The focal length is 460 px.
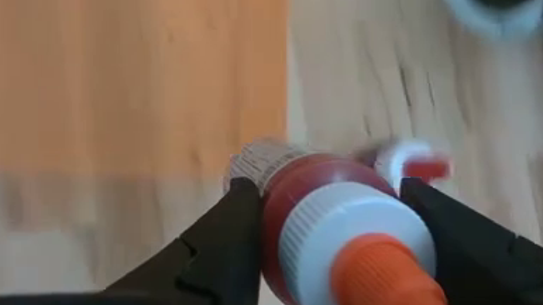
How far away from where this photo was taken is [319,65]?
0.309 m

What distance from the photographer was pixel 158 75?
0.912 ft

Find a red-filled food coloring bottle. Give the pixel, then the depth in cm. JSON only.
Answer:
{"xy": [337, 235], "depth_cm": 8.1}

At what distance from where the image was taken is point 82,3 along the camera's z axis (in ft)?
0.886

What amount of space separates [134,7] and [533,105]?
30.9 cm

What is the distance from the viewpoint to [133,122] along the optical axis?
0.271 meters

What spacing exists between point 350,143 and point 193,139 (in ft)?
0.343

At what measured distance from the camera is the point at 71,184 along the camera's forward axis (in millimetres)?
259

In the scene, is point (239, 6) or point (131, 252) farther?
point (239, 6)

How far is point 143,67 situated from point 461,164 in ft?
0.762

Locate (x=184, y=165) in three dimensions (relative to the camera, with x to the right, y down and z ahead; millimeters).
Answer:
(-52, 8, 277)

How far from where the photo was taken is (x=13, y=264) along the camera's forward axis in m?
0.247

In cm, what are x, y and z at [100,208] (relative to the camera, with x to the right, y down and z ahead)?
(-9.5, 3.1, 26.2)

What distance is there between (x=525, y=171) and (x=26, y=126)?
0.345 meters

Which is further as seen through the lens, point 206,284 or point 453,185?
point 453,185

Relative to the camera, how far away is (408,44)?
330mm

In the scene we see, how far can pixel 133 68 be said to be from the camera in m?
0.274

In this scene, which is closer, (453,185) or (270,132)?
(270,132)
